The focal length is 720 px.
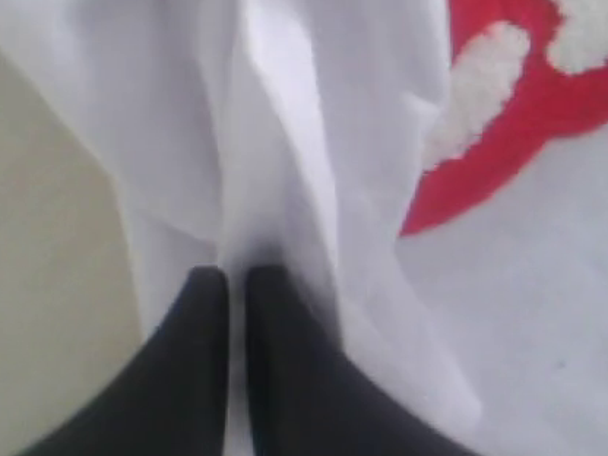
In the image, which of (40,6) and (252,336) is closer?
(252,336)

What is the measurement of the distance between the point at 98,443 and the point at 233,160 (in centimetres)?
8.1

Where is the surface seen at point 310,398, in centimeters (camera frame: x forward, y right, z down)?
(8.3, 0.1, 1.9)

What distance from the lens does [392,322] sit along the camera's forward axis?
15.3 centimetres

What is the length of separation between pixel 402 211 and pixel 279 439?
82 mm

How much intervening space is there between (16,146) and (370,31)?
0.075 meters

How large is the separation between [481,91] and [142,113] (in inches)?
2.69

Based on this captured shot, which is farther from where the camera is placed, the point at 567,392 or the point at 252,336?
the point at 567,392

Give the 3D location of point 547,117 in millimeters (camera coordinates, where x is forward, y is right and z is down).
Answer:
(150, 49, -22)

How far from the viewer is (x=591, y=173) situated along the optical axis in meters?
0.153

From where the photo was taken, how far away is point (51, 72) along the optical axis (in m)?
0.136

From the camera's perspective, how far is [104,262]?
0.148 metres

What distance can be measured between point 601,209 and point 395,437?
97 mm

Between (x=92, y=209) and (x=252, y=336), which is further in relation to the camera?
(x=92, y=209)

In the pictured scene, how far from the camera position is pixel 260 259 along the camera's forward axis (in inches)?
5.59

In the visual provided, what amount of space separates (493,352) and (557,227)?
0.029m

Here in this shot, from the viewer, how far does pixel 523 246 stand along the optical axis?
154 millimetres

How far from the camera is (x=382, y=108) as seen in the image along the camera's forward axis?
0.487ft

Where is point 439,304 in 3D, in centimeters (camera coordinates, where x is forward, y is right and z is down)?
(15.4, 2.8, 1.6)

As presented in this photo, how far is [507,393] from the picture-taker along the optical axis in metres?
0.159

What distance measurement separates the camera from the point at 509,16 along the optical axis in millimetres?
146
